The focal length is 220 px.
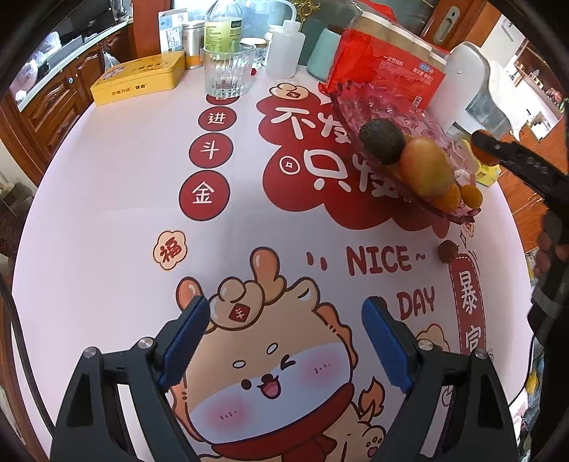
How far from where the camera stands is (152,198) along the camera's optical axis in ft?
0.662

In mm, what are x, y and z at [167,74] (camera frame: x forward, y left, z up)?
(251, 197, 283)

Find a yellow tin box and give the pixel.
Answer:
(139,78)

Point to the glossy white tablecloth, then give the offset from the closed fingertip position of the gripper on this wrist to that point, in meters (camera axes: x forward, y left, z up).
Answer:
(107, 199), offset (0.058, 0.203, 0.083)

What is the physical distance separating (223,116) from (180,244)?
198mm

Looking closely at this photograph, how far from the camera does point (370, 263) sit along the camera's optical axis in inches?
8.80

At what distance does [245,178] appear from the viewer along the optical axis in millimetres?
232

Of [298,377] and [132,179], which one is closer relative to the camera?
[298,377]

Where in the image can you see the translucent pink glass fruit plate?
[388,107]

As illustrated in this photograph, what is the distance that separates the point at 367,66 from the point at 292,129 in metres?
0.196

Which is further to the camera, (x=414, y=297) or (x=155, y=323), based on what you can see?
(x=414, y=297)

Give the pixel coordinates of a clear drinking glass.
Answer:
(229,71)

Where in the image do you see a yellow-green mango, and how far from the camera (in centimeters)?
(429, 167), 16.0 centimeters

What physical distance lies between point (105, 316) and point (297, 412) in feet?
0.654

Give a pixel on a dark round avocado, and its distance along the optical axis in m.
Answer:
(382, 141), 0.193 m

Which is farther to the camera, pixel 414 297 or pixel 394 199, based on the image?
pixel 394 199

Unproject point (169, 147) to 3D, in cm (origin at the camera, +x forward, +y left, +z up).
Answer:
(23.1, 14.3, 11.9)

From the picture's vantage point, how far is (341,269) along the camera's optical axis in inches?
8.42

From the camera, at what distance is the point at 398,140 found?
0.194 metres

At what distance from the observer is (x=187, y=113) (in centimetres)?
26.0

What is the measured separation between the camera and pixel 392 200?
268mm

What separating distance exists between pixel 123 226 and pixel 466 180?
480 millimetres

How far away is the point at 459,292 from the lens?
0.238 m
